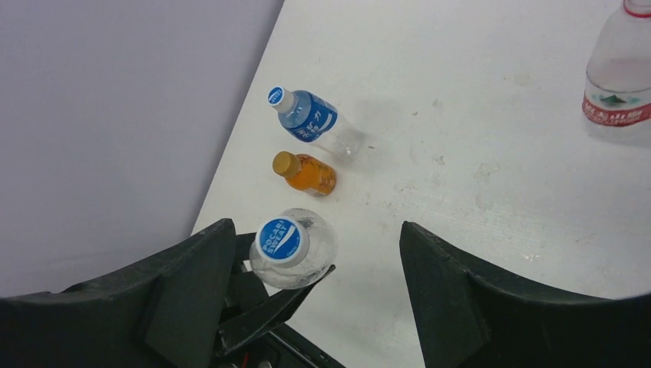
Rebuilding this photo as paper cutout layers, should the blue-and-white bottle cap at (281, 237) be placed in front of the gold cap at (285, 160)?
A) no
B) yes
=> B
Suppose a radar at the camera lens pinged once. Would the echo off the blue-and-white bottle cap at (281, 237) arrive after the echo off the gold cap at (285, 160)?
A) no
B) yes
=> A
